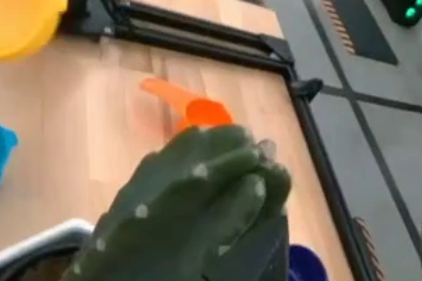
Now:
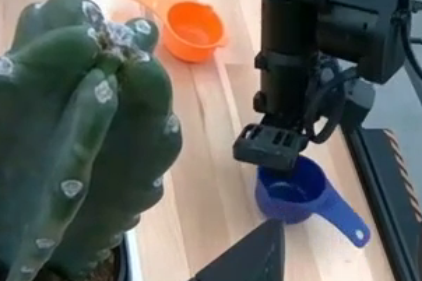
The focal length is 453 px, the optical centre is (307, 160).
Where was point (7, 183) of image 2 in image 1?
[165, 248]
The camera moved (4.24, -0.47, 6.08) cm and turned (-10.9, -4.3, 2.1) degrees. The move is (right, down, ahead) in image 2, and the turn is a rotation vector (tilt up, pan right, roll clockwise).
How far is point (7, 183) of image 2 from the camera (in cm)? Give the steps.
In image 1: (165, 248)
Lens distortion: small
With the camera's turn undone = (165, 248) rotated by (10.9, 4.3, -2.1) degrees = (206, 164)
Shift in x = 206 - 7 = 199 px
Pixels from centre = 206 - 307 = -101 px
Depth = (focal length · move right - pixels from centre · move ahead) / shift = (453 · 4.24 - (-101) · 6.08) / 199 = (1920.72 - (-614.08)) / 199 = 2534.8 / 199 = 12.7 cm
